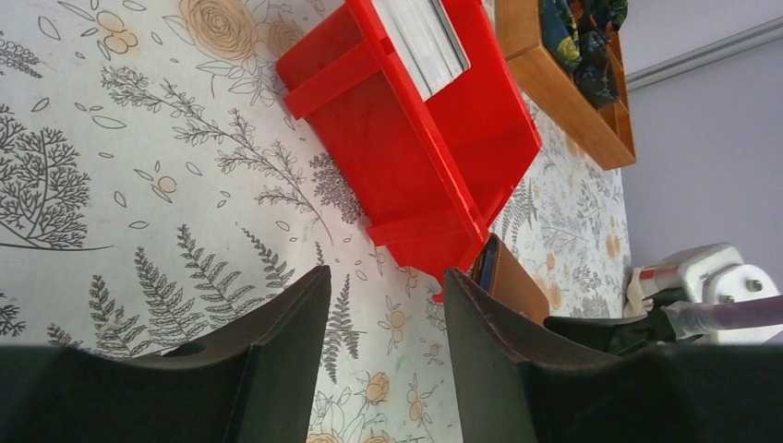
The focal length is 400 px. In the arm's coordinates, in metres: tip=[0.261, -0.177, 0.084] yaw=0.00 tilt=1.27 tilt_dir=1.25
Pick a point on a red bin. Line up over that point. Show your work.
Red bin: pixel (416, 138)
Spot straight below the gripper: (278, 290)
Error right in the picture ≈ 0.028 m
Error up in the picture ≈ 0.070 m
Picture right, in the arm's axes = (cos(yaw), sin(yaw)) = (cos(0.00), sin(0.00)) = (1.000, 0.000)
Picture up, in the arm's axes = (-sin(yaw), cos(yaw)) = (0.000, 1.000)
Move = error right * picture right + error up * picture up = 0.028 * (1.000, 0.000) + 0.070 * (0.000, 1.000) = (0.028, 0.070) m
Goal = tip + move = (0.261, -0.177) + (0.028, 0.070) = (0.289, -0.107) m
Distance to move = sqrt(0.028^2 + 0.070^2) = 0.075 m
Already lined up (within 0.02 m)? 0.075 >= 0.02, so no
